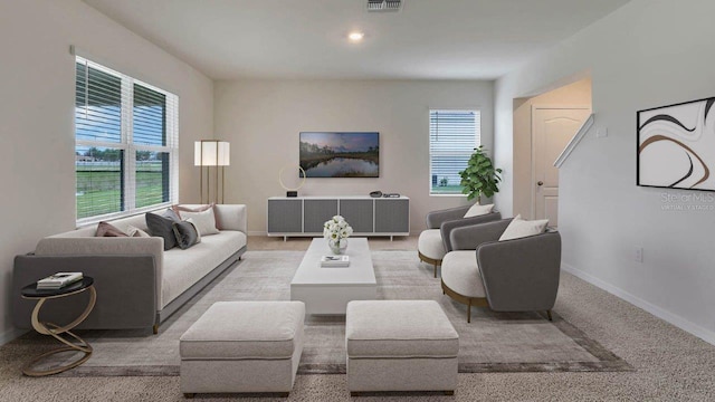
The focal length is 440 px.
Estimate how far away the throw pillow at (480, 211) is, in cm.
508.8
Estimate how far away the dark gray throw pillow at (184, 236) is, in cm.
441.0
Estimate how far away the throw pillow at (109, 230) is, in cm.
353.7
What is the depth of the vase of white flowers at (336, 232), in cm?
419.1
